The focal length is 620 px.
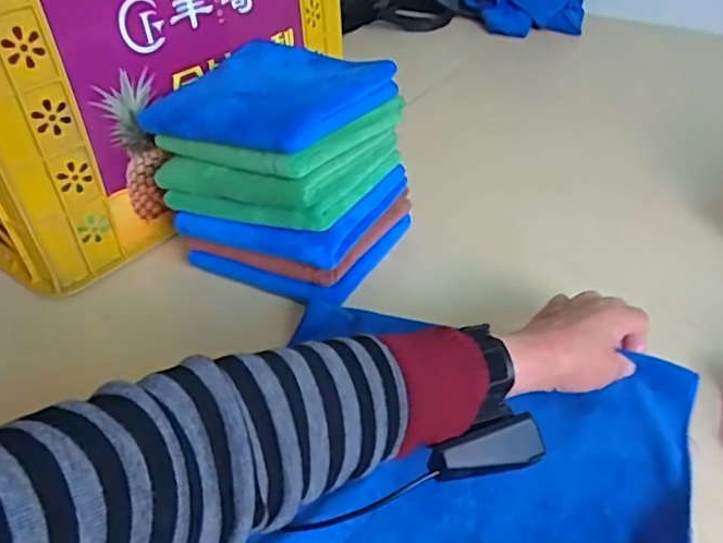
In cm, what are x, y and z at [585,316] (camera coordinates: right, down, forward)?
(16.0, 3.2, 43.5)

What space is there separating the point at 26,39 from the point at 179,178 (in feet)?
0.52

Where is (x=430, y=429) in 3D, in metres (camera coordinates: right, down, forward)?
(0.042, 0.095, 0.371)

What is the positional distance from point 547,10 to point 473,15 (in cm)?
14.9

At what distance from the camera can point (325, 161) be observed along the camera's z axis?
1.729 ft

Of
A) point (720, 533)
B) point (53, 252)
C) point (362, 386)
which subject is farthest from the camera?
point (53, 252)

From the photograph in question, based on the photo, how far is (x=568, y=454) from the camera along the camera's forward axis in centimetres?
44.1

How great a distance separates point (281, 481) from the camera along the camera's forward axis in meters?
0.30

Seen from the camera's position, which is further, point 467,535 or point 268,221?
point 268,221

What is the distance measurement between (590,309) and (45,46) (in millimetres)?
488

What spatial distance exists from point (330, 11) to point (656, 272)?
0.50 meters

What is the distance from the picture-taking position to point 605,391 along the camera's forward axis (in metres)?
0.47

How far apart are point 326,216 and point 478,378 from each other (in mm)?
217

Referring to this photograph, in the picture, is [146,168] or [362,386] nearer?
[362,386]

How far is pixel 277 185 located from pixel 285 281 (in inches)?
3.98

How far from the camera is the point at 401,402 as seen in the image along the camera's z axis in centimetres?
34.0

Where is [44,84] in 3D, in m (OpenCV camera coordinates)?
(-0.262, -0.155, 0.533)

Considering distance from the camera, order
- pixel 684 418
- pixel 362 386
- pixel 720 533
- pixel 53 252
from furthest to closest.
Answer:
1. pixel 53 252
2. pixel 684 418
3. pixel 720 533
4. pixel 362 386

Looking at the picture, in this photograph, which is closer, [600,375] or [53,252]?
[600,375]

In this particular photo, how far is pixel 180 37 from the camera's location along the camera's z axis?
2.052 ft

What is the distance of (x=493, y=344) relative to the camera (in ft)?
1.30

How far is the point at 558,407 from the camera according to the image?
0.47m

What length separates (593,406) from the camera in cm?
46.6
